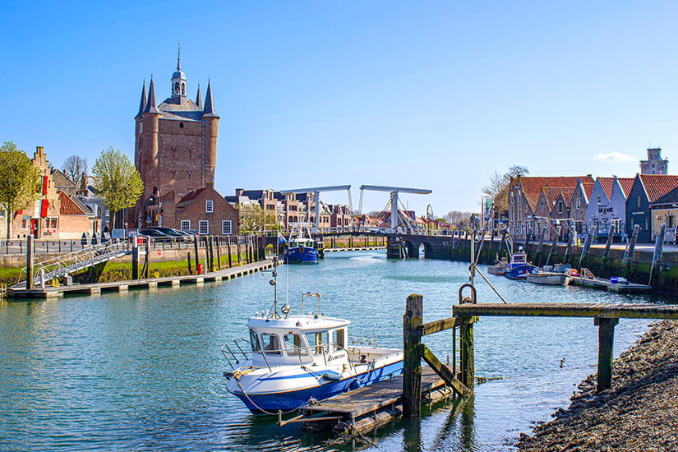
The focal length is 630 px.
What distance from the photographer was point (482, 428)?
15.9 meters

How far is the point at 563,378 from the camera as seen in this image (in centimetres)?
2058

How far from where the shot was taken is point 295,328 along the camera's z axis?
16.4 m

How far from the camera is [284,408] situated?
15.9m

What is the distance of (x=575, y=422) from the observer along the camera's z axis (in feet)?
46.9

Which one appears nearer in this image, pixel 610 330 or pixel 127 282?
pixel 610 330

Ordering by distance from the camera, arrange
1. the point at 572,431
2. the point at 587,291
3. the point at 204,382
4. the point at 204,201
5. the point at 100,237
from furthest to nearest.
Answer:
1. the point at 204,201
2. the point at 100,237
3. the point at 587,291
4. the point at 204,382
5. the point at 572,431

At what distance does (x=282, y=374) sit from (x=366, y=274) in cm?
5071

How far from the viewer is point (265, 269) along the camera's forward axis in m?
69.6

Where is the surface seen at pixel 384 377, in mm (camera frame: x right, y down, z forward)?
(1325, 4443, 18547)

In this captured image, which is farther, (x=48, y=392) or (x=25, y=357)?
(x=25, y=357)

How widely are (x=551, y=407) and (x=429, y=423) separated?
3805mm

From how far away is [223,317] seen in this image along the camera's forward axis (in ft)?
110

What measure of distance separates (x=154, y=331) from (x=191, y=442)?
48.5 feet

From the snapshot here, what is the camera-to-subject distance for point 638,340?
24.9m

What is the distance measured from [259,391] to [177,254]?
130 ft

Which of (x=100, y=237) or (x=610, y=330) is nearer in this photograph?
(x=610, y=330)

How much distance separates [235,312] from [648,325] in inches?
830

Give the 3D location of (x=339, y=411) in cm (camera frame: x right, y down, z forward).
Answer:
(2, 436, 1489)

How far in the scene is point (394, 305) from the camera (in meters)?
39.1

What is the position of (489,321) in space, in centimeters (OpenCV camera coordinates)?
(742, 472, 3122)

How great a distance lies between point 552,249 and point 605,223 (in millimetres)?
12471

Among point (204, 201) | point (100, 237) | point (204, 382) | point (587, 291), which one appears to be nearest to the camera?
point (204, 382)
